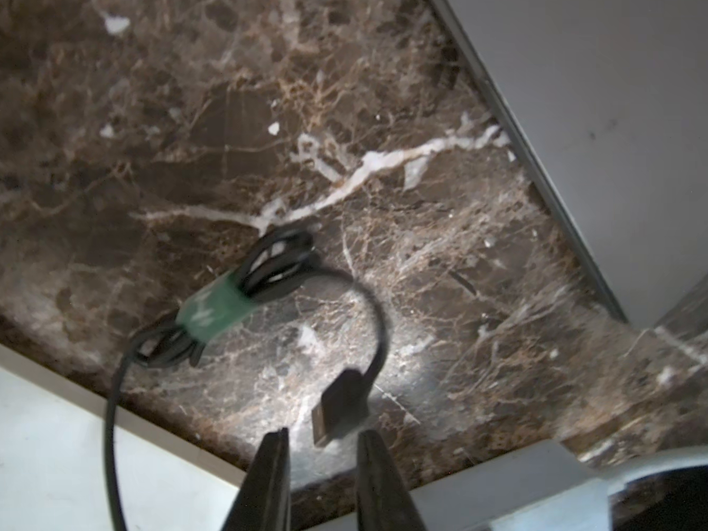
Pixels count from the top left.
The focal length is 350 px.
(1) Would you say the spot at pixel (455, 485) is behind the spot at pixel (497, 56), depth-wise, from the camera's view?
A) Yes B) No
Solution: A)
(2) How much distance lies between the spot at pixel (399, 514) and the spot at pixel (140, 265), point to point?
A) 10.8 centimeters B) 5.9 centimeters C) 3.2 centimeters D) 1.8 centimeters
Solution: A)
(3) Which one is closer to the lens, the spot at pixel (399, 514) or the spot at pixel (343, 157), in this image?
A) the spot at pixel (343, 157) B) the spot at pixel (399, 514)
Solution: B)
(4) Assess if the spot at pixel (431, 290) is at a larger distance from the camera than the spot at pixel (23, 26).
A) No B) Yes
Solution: B)
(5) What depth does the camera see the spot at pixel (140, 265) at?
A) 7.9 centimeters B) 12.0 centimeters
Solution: B)
